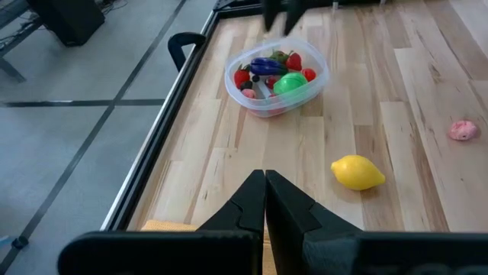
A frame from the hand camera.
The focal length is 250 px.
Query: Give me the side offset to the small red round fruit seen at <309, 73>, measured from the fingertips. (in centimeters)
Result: right 10
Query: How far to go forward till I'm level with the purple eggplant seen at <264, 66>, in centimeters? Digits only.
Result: 39
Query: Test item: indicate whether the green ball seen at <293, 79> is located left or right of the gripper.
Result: right
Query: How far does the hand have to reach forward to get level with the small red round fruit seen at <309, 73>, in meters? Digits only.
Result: 0.36
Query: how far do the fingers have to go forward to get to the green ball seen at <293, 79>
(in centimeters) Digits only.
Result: 32
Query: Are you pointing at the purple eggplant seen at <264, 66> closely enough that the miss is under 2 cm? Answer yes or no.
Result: No
